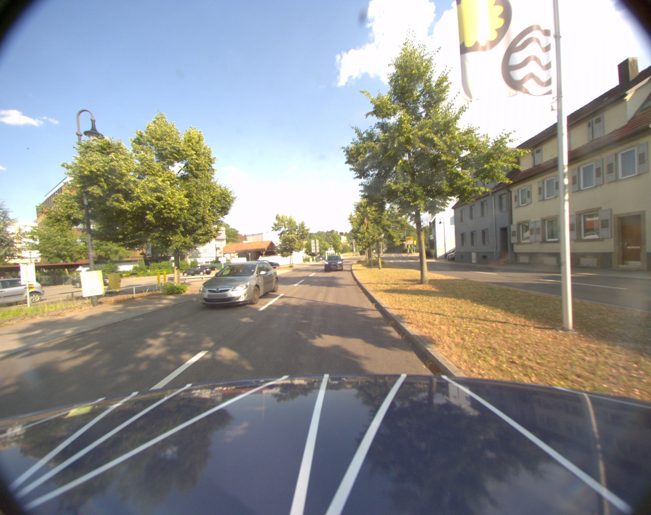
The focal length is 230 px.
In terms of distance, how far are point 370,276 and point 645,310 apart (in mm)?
11138

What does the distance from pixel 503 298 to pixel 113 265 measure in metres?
55.0

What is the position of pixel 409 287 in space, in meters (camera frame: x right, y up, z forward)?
(3.52, -1.18, 9.80)

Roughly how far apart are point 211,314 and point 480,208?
90.5 feet

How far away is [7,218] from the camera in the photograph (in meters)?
35.1

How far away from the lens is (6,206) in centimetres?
3441

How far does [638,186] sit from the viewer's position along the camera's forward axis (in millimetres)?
11458

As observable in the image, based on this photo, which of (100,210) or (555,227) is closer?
(100,210)

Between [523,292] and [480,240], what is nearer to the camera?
[523,292]

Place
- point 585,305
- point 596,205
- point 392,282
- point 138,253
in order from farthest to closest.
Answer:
point 138,253
point 596,205
point 392,282
point 585,305

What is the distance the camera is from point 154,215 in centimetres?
843

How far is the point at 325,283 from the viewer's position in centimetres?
1406

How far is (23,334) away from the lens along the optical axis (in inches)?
220

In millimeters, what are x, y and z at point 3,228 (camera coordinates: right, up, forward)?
(-47027, 4632, 33218)

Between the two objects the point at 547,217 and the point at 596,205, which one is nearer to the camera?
the point at 596,205

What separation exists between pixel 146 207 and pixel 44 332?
14.4 ft

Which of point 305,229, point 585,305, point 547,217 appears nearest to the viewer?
point 585,305

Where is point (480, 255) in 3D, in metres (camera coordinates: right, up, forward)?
(16.69, 0.53, 24.81)

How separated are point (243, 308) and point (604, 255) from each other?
64.0 ft

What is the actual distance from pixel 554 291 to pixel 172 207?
14027 millimetres

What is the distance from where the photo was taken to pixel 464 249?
28.4m

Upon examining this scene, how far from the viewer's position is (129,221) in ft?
29.5

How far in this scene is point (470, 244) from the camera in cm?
2693
